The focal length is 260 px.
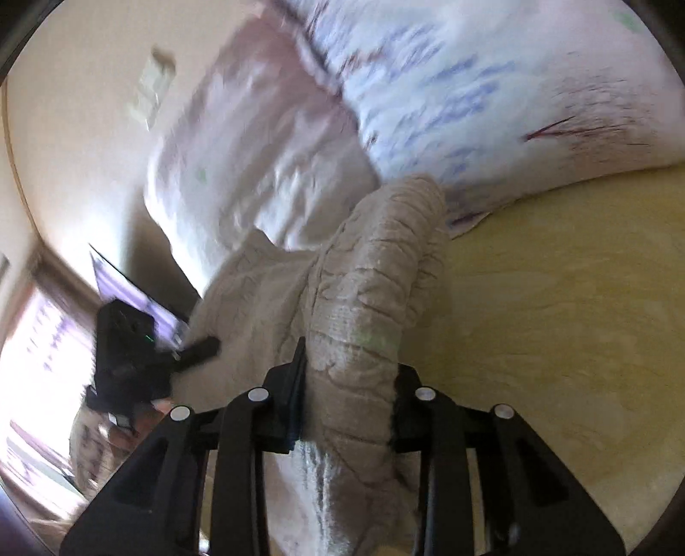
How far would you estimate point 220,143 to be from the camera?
286 millimetres

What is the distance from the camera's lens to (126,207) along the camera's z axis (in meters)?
0.633

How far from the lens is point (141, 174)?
1.728 ft

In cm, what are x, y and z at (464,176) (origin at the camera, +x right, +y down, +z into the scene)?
(9.9, -8.2, 18.6)

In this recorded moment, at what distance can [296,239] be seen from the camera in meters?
0.328

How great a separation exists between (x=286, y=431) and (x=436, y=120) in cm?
22.0

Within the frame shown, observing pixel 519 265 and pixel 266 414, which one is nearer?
pixel 266 414

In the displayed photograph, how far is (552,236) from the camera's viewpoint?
0.151m

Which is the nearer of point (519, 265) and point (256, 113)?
point (519, 265)

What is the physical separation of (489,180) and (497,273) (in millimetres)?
75

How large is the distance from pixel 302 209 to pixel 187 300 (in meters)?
0.805

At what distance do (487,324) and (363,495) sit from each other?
138 mm

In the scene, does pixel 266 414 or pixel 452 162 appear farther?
pixel 452 162

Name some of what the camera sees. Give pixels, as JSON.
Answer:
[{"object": "bright window", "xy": [39, 355]}]

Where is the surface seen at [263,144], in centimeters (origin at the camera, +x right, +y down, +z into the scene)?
(-9.4, -16.1, 28.0)

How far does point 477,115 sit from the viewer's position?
0.150 meters

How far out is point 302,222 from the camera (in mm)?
313

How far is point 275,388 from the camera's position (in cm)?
8.6
